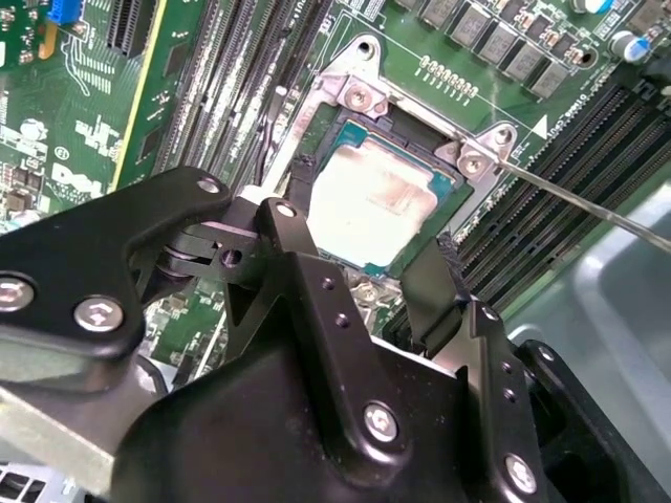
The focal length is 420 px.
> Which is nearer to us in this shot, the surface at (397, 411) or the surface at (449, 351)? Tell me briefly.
The surface at (397, 411) is closer.
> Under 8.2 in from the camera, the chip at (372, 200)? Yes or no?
yes
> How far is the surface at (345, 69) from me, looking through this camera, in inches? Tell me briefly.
Maybe 5.3 in.
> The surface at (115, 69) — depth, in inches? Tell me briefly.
I'd estimate 5.5 in.
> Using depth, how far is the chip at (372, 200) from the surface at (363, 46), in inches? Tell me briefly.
Straight line: 2.0 in.
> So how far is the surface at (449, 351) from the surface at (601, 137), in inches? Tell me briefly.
Roughly 3.8 in.
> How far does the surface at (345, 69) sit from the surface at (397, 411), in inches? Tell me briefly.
~4.2 in
